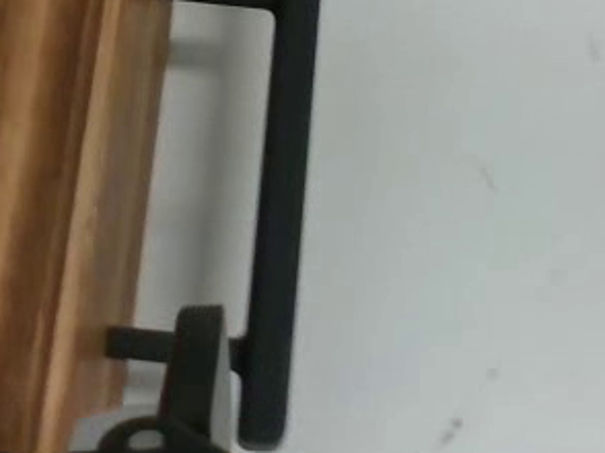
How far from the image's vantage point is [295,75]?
39.6 centimetres

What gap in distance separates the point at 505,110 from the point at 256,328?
6.07 inches

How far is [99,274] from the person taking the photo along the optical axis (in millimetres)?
336

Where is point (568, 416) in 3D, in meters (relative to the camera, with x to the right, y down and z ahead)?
(0.090, 0.064, 0.426)

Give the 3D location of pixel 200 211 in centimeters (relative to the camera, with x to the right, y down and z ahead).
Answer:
(-3.7, -0.6, 44.9)

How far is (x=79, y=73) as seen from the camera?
32.2 cm

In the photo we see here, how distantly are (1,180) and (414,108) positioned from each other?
19.8 centimetres

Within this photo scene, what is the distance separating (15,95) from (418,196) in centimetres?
17.9

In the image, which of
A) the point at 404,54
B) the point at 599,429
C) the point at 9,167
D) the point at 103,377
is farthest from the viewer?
the point at 404,54

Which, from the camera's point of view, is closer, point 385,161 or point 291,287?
point 291,287

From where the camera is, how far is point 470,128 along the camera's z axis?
18.23 inches

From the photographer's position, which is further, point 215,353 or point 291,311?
point 291,311

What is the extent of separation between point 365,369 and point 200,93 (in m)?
0.121

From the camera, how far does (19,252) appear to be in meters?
0.304

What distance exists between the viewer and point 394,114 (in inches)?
18.29

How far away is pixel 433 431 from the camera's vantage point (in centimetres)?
42.3

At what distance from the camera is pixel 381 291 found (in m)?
0.440

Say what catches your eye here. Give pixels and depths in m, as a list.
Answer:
- handle [272,190]: 0.381 m
